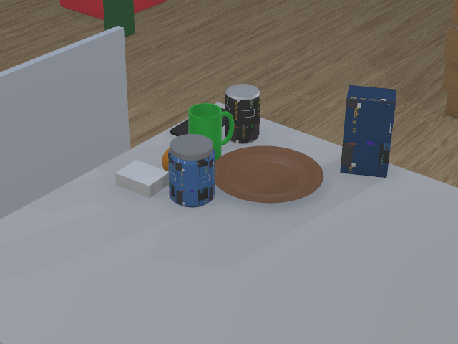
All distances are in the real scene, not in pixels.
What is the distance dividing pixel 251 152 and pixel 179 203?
0.785ft

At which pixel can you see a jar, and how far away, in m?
(192, 170), 1.608 m

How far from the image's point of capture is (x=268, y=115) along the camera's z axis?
11.360ft

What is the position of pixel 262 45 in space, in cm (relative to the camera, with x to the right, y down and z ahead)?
(15.9, -58.9, 408.4)

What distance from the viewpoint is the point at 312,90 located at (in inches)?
144.22

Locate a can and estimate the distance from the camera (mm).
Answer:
(243, 112), 1832 mm

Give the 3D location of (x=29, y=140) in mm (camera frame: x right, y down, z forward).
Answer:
(-464, -74, 2037)

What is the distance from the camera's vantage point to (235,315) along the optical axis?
4.541 ft

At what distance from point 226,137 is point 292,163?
0.149 meters

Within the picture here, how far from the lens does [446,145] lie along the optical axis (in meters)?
3.265

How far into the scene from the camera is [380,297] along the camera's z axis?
4.689ft

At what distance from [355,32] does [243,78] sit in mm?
777

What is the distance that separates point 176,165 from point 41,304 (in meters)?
0.369

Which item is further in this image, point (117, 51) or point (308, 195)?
point (117, 51)

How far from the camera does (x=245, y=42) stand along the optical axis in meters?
4.112

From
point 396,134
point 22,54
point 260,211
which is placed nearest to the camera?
point 260,211

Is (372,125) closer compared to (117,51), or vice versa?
(372,125)

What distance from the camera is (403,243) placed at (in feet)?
5.124

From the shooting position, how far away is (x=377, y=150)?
1731 mm
